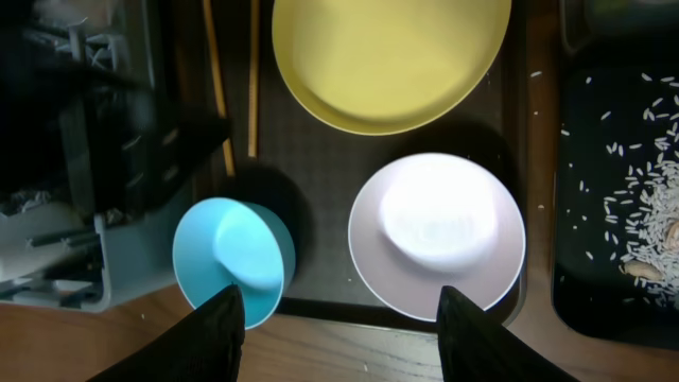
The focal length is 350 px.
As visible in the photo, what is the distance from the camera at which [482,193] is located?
0.259 metres

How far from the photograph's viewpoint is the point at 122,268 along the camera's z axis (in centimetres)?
29.5

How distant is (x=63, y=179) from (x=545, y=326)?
13.21 inches

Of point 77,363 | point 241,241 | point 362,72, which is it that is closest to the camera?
point 362,72

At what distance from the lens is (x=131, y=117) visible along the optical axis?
0.566ft

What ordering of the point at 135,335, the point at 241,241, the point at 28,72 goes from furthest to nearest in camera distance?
the point at 135,335 > the point at 241,241 > the point at 28,72

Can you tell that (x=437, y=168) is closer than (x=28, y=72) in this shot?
No

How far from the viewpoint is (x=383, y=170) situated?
252 millimetres

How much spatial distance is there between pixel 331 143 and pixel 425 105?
87mm

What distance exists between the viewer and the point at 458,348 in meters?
0.079

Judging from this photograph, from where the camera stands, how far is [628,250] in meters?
0.239

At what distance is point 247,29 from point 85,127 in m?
0.204

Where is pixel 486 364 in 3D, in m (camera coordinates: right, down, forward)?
(0.029, 0.034, 0.066)

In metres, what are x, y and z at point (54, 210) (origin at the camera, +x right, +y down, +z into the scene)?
(-0.320, 0.024, 0.387)

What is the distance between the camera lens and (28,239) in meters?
0.353

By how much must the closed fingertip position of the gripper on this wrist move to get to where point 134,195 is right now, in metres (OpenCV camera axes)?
(-0.109, -0.032, 0.090)

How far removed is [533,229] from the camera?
0.258m

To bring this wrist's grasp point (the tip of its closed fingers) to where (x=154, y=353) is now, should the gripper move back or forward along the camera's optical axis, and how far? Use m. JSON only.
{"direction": "back", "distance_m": 0.031}

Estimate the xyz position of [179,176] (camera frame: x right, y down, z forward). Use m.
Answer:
(-0.092, -0.008, 0.201)

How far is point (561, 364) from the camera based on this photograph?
263 mm

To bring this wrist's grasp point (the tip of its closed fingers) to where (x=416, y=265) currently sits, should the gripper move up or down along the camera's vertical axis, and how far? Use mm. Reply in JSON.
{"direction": "down", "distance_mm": 29}

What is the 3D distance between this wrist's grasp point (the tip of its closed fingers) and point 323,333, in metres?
0.260

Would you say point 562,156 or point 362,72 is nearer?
point 562,156

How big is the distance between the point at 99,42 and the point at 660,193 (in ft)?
1.468

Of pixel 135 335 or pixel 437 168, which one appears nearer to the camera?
pixel 437 168

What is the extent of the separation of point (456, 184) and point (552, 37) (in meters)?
0.122

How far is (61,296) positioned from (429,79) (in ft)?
1.253
